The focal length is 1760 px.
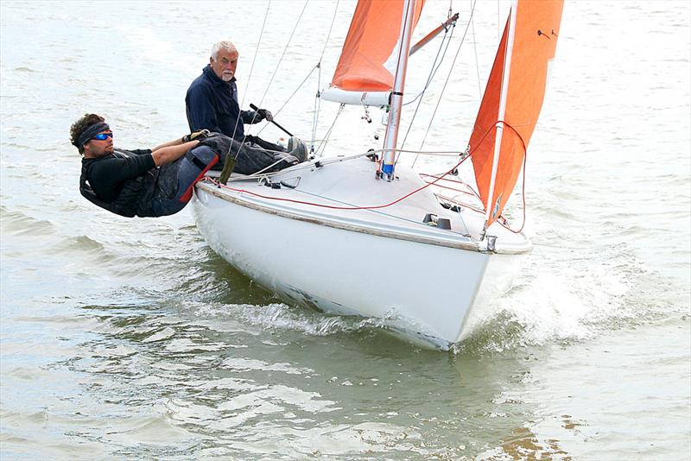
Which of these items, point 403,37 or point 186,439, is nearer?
point 186,439

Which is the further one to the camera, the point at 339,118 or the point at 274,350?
the point at 339,118

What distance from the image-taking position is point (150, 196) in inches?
447

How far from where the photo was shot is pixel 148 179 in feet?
37.5

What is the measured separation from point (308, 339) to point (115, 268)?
3.29 metres

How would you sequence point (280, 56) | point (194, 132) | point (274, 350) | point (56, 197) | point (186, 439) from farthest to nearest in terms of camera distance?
point (280, 56)
point (56, 197)
point (194, 132)
point (274, 350)
point (186, 439)

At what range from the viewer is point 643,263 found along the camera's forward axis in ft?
42.6

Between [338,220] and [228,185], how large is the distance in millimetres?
1901

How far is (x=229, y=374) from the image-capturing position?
930 centimetres

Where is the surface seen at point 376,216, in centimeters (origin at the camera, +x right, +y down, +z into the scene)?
(17, -8, 960)

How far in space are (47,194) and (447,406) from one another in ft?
27.5

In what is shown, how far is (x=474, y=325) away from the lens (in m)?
9.39

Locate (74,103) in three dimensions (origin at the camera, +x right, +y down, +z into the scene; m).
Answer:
(-3.65, -1.72, 23.73)

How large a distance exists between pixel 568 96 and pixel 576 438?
1874cm

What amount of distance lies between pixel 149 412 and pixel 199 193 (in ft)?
10.5

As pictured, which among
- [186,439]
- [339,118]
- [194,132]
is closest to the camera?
[186,439]

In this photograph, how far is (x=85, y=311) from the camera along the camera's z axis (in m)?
11.2

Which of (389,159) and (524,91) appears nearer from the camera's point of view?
(524,91)

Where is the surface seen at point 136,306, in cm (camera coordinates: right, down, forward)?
(-135, 49, 1135)

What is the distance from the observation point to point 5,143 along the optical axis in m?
19.6

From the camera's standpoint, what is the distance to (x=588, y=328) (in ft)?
35.0

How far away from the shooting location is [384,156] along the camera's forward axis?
1095cm

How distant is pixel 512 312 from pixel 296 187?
5.08ft
